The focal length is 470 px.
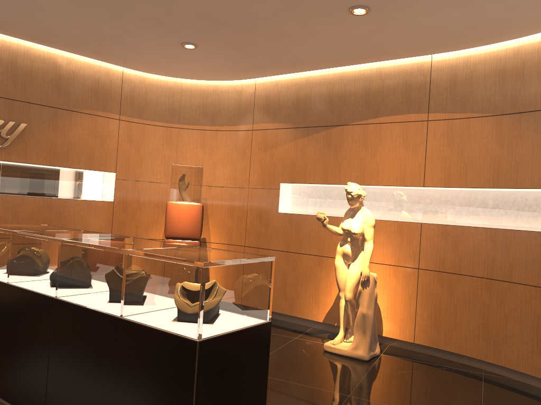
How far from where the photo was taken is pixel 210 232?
22.7ft

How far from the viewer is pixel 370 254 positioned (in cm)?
486

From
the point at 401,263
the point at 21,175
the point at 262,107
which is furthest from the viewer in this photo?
the point at 262,107

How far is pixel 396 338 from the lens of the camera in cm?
534

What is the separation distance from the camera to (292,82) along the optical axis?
6339 mm

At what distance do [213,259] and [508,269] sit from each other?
136 inches

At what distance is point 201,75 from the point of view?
6.62 metres

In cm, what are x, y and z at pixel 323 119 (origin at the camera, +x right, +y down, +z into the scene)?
(68, -106, 603)

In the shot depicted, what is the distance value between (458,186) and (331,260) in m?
1.76

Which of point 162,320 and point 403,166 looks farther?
point 403,166

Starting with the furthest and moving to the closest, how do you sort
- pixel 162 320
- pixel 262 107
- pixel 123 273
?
pixel 262 107 > pixel 123 273 > pixel 162 320

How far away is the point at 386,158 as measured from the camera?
5513mm

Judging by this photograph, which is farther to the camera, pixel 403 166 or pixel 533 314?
pixel 403 166

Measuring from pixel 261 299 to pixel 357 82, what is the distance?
12.8ft

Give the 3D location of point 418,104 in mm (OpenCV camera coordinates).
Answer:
(1678, -1120, 5326)

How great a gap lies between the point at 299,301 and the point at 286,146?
2.07 meters

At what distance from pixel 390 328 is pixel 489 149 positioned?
7.38 ft

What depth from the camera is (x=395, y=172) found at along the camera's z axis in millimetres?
5444

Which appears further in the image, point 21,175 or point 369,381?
point 21,175

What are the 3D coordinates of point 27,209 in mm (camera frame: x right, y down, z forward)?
(-2994, 81, 5778)

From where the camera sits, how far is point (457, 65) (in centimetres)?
508

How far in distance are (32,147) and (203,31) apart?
2649 mm

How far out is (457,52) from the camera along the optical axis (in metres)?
5.09
